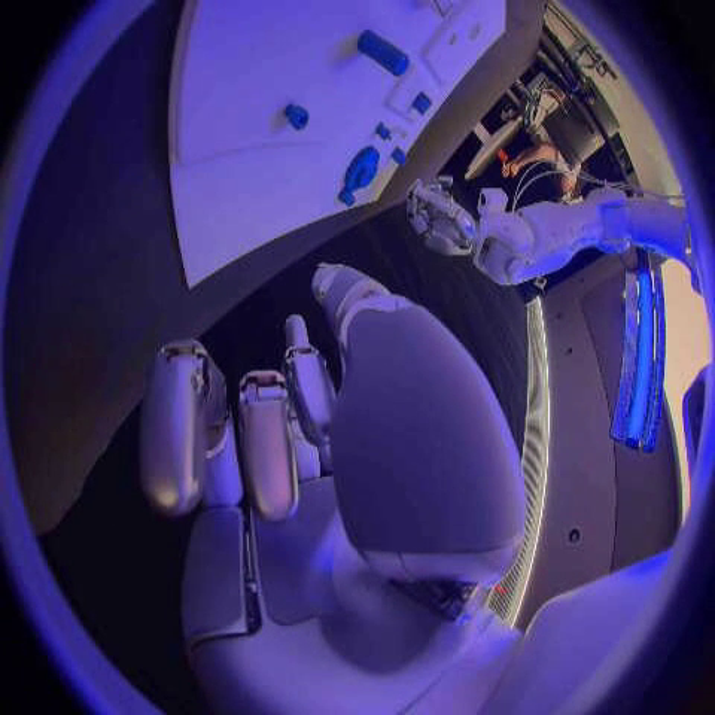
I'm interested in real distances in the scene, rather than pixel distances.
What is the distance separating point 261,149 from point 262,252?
5.67 inches

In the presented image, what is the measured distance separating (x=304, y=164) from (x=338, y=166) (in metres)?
0.063

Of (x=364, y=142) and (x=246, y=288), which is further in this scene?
(x=246, y=288)

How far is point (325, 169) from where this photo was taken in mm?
198

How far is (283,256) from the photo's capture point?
0.306 m

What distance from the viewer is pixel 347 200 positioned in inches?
10.76

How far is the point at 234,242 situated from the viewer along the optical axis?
0.176 m

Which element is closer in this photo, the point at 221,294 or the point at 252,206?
the point at 252,206

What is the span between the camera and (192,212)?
0.359 ft

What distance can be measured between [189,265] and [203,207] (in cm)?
5.2

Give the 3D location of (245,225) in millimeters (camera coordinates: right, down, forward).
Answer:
(-109, -107, 171)

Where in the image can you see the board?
[261, 136]

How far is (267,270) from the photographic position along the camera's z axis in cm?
29.4

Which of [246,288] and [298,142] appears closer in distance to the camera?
[298,142]

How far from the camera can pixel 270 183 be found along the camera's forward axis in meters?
0.154

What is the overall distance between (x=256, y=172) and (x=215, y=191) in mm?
39

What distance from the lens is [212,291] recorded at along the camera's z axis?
21.1 centimetres

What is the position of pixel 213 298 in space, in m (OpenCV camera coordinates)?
(-0.182, -0.062, 0.223)
